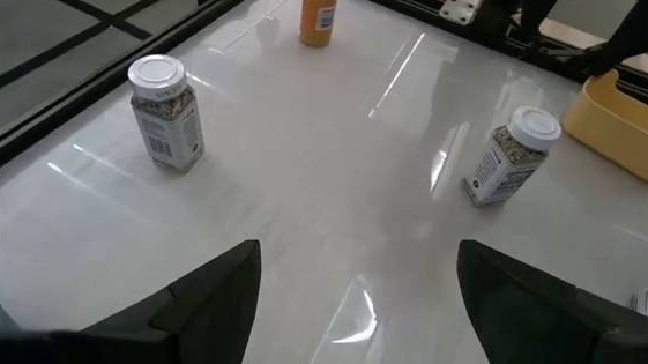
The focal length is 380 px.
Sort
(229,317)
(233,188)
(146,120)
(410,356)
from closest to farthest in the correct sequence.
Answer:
(229,317) < (410,356) < (146,120) < (233,188)

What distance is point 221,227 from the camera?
353 mm

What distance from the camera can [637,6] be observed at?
245mm

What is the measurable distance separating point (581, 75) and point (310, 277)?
540 millimetres

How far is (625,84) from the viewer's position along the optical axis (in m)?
0.565

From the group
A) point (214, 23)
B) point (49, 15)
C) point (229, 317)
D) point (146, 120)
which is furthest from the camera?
point (49, 15)

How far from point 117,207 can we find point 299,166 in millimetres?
182

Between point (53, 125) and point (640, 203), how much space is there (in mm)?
675

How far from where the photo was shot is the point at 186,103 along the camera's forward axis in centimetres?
34.0

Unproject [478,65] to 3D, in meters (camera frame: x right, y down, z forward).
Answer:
(0.238, -0.180, 0.577)

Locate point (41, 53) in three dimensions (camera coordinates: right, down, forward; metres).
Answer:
(-1.333, -0.603, 1.783)

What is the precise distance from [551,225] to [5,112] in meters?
1.951

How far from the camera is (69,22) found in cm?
195.9

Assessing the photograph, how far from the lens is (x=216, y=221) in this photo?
35.6 cm

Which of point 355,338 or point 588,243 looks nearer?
point 355,338

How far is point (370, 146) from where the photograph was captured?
442mm

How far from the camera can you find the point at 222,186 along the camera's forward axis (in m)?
0.381

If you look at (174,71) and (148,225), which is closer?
(174,71)

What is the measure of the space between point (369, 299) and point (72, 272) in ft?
0.828

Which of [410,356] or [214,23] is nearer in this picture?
[410,356]

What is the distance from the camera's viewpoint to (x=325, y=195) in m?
0.390

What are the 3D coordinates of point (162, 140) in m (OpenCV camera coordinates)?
(-0.150, -0.038, 0.349)

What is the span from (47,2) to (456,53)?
7.732ft
